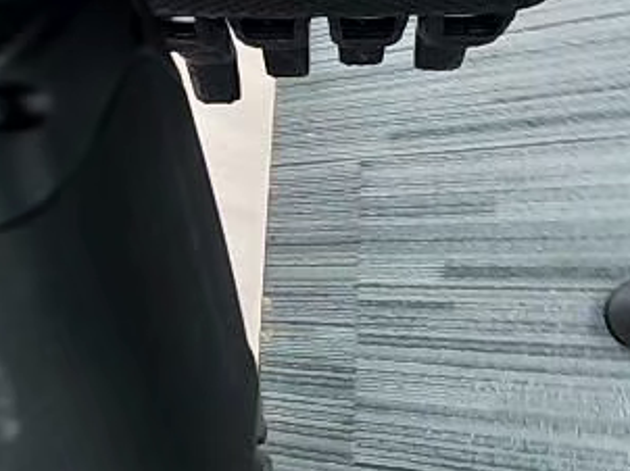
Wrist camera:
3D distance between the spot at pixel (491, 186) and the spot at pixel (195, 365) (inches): 22.1
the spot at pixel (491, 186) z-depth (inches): 23.6
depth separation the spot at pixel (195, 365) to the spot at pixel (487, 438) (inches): 19.9
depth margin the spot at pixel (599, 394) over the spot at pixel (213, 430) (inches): 18.1
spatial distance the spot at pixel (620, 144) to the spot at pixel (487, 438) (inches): 11.5
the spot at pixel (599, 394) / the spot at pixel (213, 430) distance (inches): 21.2
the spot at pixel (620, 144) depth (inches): 21.5
